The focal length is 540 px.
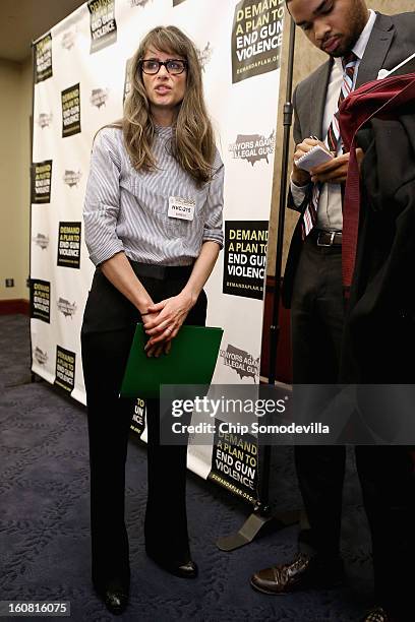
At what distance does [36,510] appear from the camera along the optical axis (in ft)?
6.86

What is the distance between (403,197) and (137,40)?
2115 millimetres

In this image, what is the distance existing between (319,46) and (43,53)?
2701 mm

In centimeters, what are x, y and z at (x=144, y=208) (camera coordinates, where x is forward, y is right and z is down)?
(150, -17, -29)

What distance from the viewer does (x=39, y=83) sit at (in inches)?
141

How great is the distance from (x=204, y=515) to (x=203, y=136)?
1429mm

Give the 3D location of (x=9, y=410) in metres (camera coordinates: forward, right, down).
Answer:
(3.25, -1.20, 0.60)

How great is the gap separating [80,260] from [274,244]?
125cm

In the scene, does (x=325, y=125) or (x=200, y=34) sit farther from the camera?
(x=200, y=34)

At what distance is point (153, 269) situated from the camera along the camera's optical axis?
59.7 inches

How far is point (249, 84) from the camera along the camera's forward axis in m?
2.05

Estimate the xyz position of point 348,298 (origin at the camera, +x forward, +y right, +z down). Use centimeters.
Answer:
(120, 31, -3)

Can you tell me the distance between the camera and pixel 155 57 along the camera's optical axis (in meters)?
1.48

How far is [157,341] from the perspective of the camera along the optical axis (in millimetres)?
1457

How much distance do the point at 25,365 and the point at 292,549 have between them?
3038 mm

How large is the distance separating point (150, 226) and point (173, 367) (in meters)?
0.41

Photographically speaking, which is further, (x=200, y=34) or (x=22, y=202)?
(x=22, y=202)

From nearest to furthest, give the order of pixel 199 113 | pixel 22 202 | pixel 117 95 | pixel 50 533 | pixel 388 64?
pixel 388 64
pixel 199 113
pixel 50 533
pixel 117 95
pixel 22 202

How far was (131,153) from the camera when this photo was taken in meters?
1.46

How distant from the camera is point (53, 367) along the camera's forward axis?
12.0ft

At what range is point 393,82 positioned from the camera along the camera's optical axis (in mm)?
1093

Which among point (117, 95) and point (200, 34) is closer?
point (200, 34)

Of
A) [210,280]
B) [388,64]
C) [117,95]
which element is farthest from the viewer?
[117,95]
